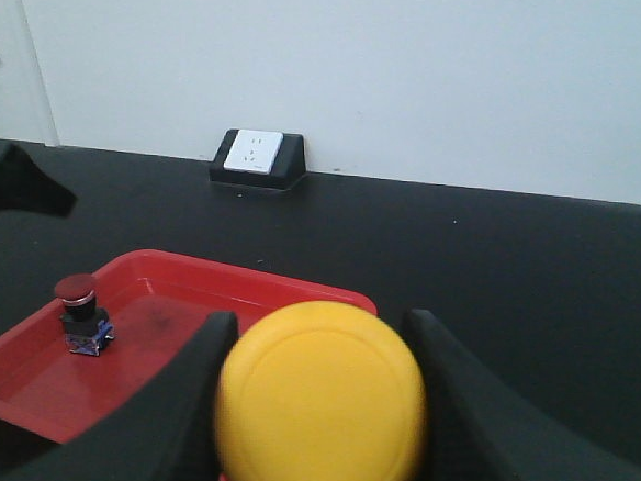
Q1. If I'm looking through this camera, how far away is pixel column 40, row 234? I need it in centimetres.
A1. about 79.8 centimetres

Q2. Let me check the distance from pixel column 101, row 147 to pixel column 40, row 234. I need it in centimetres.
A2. about 37.7 centimetres

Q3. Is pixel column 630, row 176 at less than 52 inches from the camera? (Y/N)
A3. Y

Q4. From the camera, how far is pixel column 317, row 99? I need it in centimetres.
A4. about 90.3 centimetres

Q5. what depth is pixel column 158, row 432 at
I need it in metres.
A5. about 0.073 metres

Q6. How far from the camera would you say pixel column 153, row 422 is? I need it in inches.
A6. about 3.0 inches

